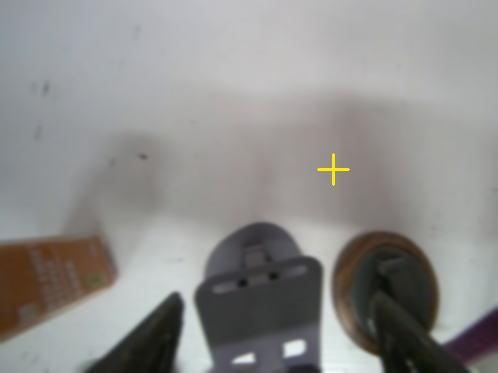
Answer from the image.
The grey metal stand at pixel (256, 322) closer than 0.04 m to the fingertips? Yes
